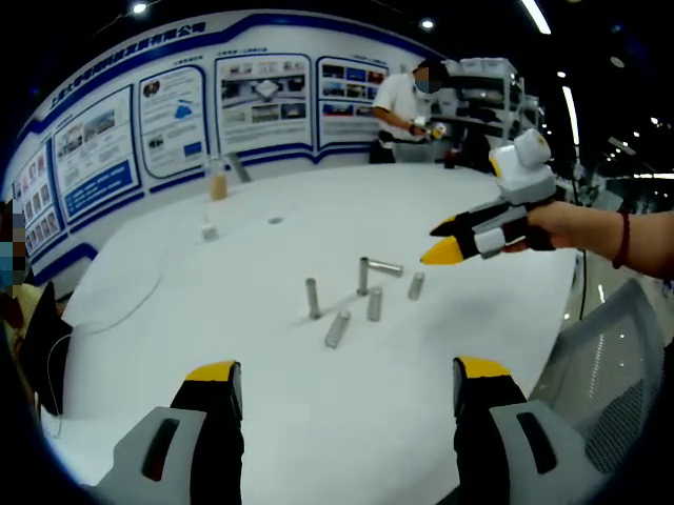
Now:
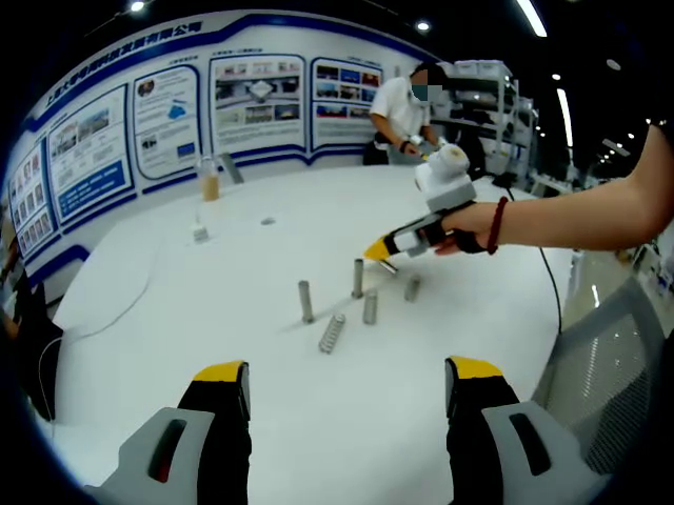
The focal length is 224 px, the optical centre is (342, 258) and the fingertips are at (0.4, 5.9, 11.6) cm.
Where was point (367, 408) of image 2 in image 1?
[371, 402]
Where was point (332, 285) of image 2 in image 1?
[337, 283]
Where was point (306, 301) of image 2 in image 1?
[313, 298]
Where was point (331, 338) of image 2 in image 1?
[337, 333]
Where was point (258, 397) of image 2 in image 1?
[254, 394]
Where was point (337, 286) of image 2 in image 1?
[343, 284]
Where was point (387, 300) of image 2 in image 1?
[391, 297]
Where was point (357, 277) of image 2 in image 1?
[362, 275]
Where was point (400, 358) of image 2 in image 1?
[404, 354]
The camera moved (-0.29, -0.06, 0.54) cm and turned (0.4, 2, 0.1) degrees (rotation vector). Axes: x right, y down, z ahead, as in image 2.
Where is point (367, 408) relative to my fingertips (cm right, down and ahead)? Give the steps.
Same point in image 1: (371, 402)
Lens distortion: too large to triangulate
Depth ≈ 17.1 cm
Right of the camera ≈ 2.2 cm
Down from the camera ≈ 13.9 cm
From the fingertips = (right, down, depth) - fingertips = (2.2, 13.9, 17.1) - (0.4, 5.9, 11.6) = (1.8, 8.0, 5.5) cm
Is that point where the fingertips would close? no
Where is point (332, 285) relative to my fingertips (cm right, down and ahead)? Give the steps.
Same point in image 1: (337, 283)
Lens distortion: small
With the camera's turn undone = (337, 283) rotated by (-0.4, -2, -0.1) degrees = (329, 285)
Shift in x = 329 - 332 = -3 px, too small to triangulate
Depth ≈ 32.8 cm
Right of the camera ≈ -1.6 cm
Down from the camera ≈ 4.1 cm
From the fingertips = (right, down, depth) - fingertips = (-1.6, 4.1, 32.8) - (0.4, 5.9, 11.6) = (-2.0, -1.8, 21.2) cm
Is that point where the fingertips would close? no
